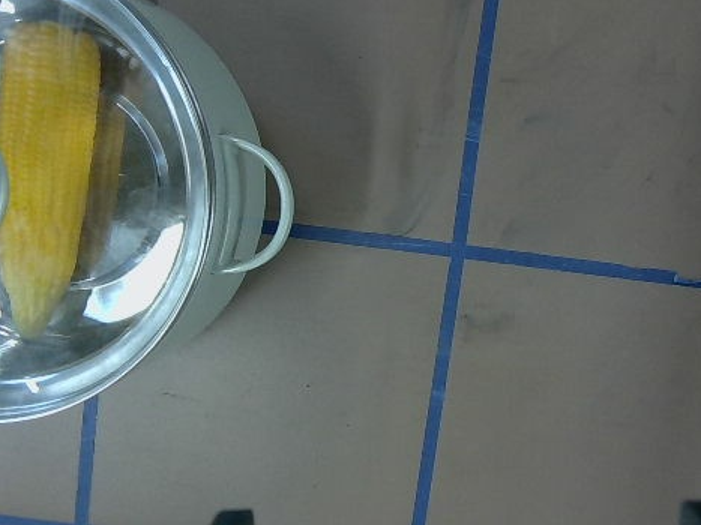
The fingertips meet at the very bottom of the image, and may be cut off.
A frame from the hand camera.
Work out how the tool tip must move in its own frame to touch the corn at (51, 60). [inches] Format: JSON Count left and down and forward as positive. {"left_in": 8.1, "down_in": -5.8, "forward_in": 9.0}
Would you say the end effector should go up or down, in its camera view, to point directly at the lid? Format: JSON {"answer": "up"}
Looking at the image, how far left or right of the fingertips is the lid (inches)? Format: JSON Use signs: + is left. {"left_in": 7.9}
